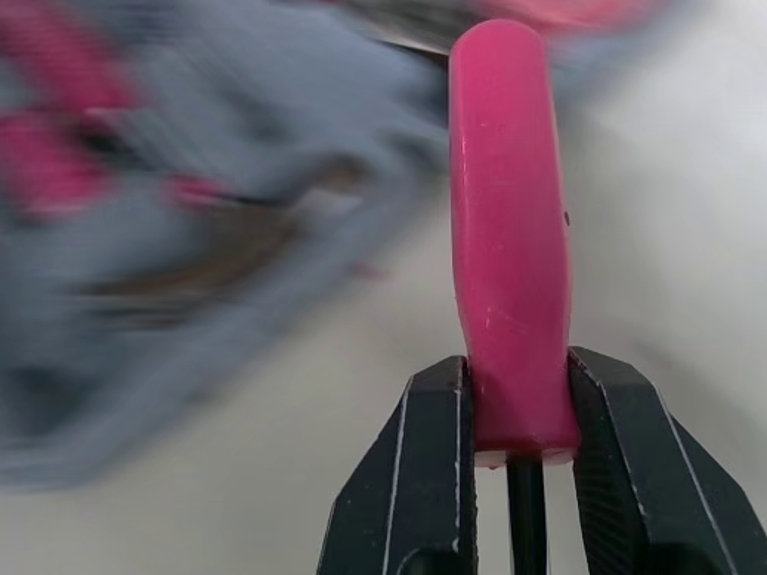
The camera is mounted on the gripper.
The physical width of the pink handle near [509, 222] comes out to 1.9 centimetres.
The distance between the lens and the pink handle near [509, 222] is 9.5 centimetres.
